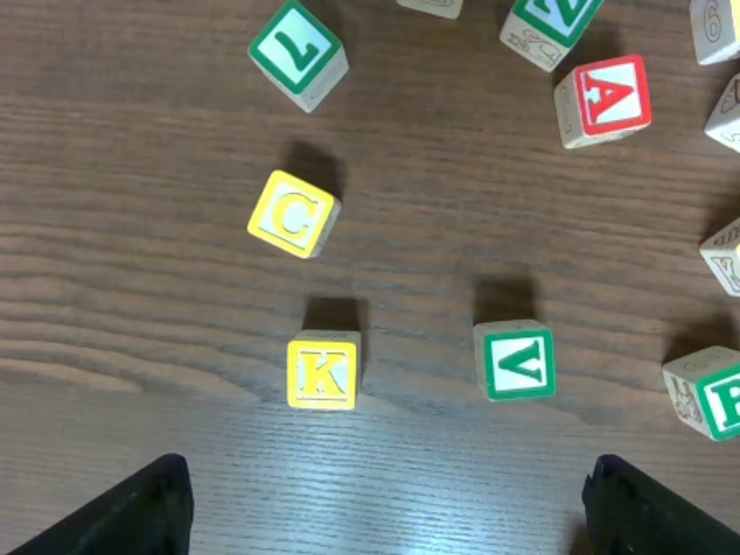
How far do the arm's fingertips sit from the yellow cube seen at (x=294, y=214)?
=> approximately 0.156 metres
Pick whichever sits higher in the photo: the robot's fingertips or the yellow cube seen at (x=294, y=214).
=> the yellow cube seen at (x=294, y=214)
